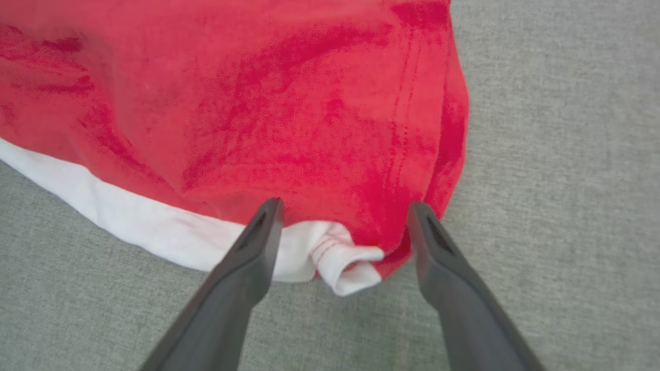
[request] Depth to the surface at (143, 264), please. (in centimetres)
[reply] 15.0 centimetres
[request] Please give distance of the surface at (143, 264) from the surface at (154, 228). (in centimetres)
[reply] 2.0 centimetres
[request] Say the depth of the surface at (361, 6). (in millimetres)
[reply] 141 millimetres
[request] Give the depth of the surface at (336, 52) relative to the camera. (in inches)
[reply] 5.5 inches
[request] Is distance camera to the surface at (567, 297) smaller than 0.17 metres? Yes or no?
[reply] yes
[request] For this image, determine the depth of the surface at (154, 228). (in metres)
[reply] 0.145 metres
